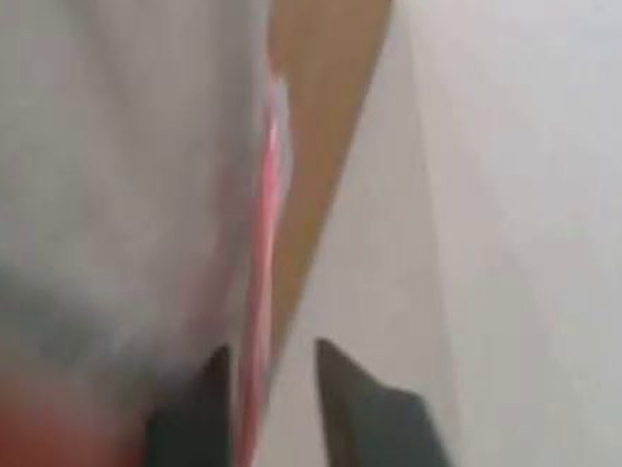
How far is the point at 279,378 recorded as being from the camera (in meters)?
0.654

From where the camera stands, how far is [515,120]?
1.884ft

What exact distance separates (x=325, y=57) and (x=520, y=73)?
0.533 feet

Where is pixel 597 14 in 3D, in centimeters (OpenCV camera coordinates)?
(20.9, -11.9, 55.4)

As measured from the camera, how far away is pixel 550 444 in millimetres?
564

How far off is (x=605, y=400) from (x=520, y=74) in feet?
0.655

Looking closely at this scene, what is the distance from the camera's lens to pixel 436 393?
0.597 m

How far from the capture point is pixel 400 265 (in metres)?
0.608

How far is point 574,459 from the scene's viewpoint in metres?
0.558

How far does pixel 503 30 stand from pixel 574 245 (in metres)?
0.138

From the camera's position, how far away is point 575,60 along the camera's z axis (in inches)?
21.99

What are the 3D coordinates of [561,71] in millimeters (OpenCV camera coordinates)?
(187, -90, 562)

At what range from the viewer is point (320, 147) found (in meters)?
0.568

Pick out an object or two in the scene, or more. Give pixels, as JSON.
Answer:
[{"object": "red rim strip", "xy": [262, 222]}]

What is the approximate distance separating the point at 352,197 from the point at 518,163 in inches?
5.40
